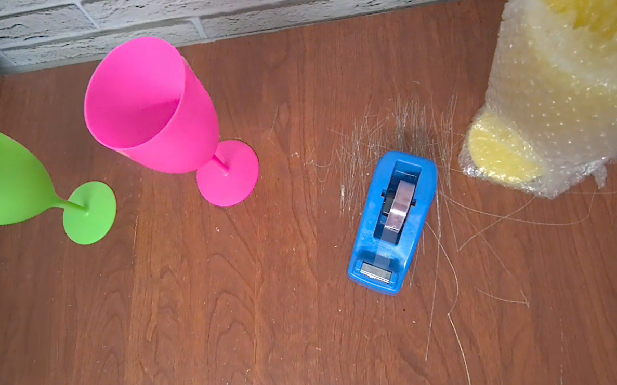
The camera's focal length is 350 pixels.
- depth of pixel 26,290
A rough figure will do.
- 39 cm.
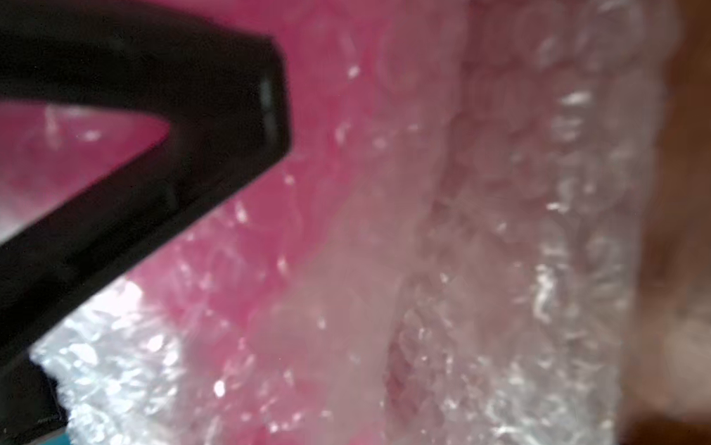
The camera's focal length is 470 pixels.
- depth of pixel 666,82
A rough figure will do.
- 6 cm.
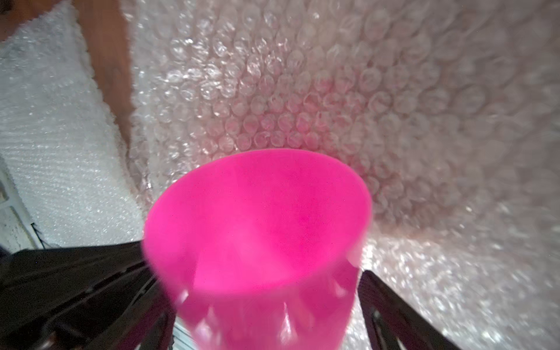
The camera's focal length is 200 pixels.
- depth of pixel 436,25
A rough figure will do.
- 7 cm.
